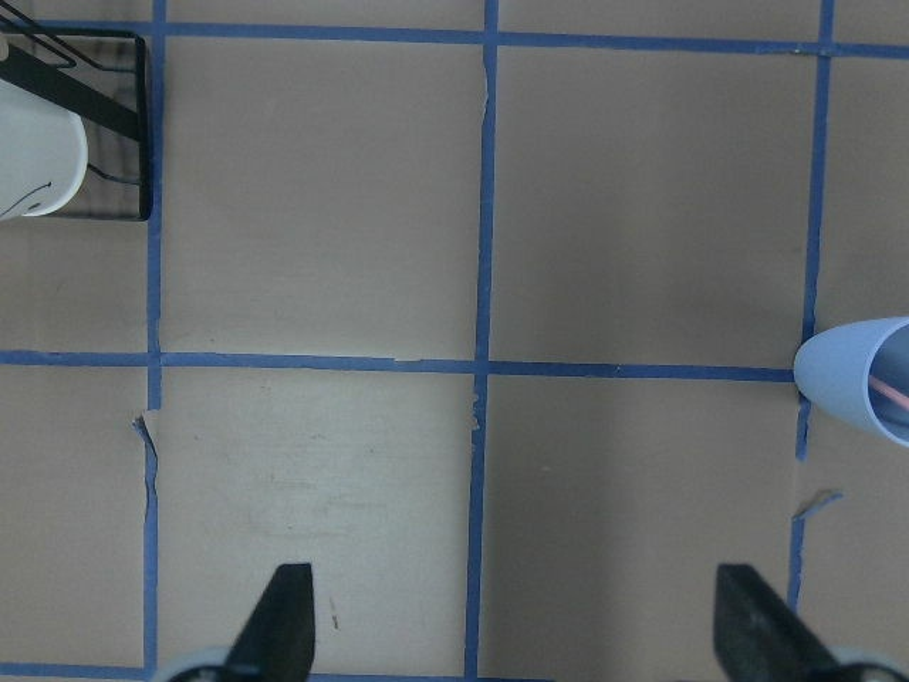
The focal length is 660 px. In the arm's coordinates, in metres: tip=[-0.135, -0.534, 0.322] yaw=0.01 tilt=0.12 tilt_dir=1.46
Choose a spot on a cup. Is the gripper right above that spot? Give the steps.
Cup: at (46, 145)
Going straight down, the gripper lands at: (473, 424)
Gap right in the image ≈ -0.238 m
Gap up in the image ≈ 0.173 m
Image right, in the arm's axes = (cos(yaw), sin(yaw)) = (cos(0.01), sin(0.01)) = (1.000, 0.010)
Image up, in the arm's axes = (-sin(yaw), cos(yaw)) = (-0.010, 1.000)
Move = gap right × image right + gap up × image up = -0.238 × (1.000, 0.010) + 0.173 × (-0.010, 1.000) = (-0.240, 0.171) m
Target = tip + move = (-0.135, -0.534) + (-0.240, 0.171) = (-0.375, -0.363) m
Length of the move = √((-0.240)² + 0.171²) = 0.295 m
Lined up (within 0.02 m)? 0.295 ≥ 0.02, so no
